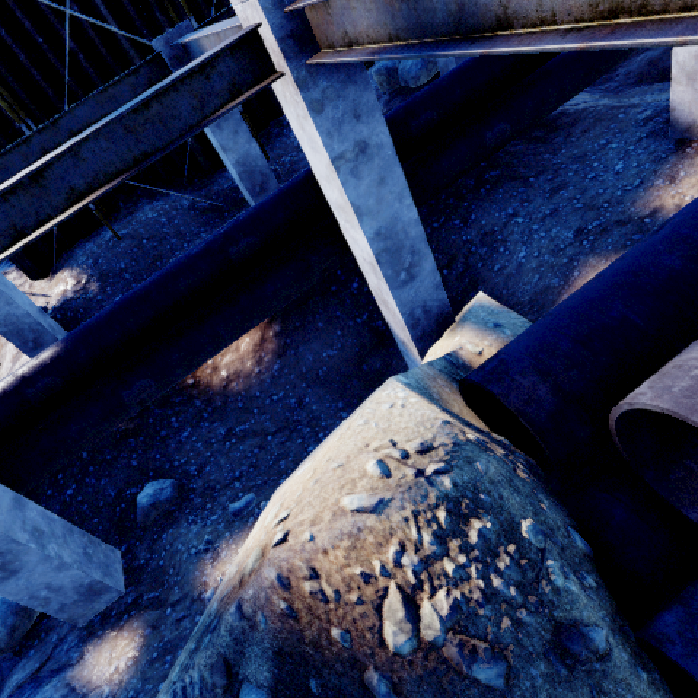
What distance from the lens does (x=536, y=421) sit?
2925 millimetres

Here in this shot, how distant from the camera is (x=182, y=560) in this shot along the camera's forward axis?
5.98 m

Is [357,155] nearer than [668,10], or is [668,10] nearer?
[668,10]

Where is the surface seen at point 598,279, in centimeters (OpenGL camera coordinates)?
(181, 51, -347)

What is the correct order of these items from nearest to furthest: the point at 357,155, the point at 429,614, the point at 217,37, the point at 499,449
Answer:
the point at 429,614 → the point at 499,449 → the point at 357,155 → the point at 217,37

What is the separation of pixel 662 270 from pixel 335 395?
5.14m

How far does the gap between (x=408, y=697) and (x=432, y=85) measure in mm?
7508

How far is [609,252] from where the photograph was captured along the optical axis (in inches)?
245

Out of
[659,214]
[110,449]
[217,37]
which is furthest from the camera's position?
[110,449]

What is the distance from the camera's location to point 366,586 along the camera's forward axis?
186 cm

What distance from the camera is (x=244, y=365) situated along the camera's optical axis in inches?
328

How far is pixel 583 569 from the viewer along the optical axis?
2.53m

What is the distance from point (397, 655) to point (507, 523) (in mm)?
729

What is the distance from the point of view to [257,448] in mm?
7381

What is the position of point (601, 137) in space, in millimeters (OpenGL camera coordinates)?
(4025, 3383, -7654)

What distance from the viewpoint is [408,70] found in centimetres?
1059

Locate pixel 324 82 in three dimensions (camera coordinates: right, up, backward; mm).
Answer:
(-205, 2139, -3762)

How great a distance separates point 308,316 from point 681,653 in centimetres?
662

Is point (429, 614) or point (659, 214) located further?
point (659, 214)

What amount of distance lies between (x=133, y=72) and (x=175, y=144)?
5.19 meters

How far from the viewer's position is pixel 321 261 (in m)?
6.78

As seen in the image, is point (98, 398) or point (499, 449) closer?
point (499, 449)

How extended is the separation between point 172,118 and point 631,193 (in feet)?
19.9
